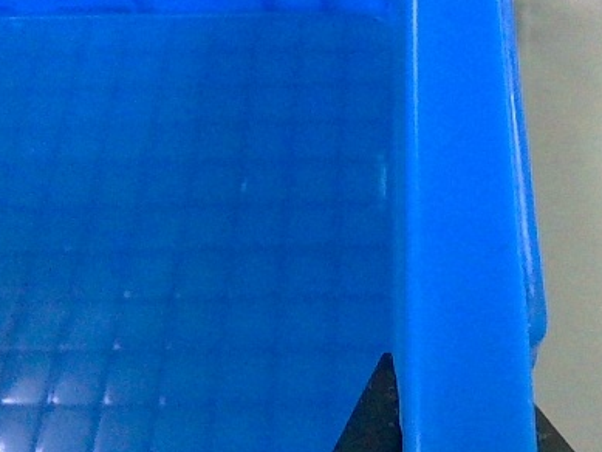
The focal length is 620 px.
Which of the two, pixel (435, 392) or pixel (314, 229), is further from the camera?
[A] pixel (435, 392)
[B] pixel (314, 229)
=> [B]
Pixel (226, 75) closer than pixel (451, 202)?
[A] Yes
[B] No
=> [B]
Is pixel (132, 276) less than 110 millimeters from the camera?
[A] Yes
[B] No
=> [B]
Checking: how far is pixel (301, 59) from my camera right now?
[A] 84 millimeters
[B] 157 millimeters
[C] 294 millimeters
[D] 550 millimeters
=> [C]
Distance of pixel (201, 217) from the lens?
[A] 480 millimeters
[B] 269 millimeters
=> [B]
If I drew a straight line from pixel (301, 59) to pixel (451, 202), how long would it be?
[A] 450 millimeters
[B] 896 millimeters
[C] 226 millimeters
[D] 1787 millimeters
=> [C]
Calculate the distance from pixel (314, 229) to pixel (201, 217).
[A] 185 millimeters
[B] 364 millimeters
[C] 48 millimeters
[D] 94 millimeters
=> [C]
